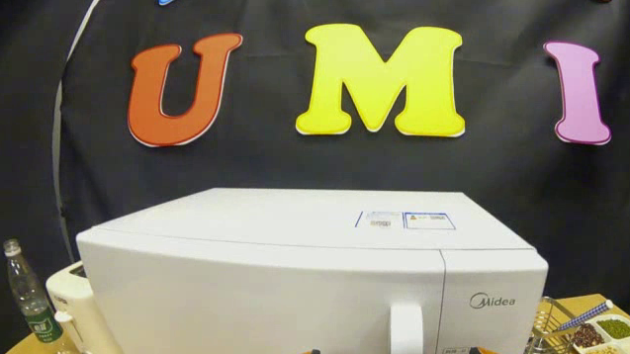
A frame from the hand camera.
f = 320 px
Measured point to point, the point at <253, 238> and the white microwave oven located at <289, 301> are 57 millimeters apart.
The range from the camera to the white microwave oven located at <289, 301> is 178 millimeters.
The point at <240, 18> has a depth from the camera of 650 millimeters.
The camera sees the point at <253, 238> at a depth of 214 millimeters.
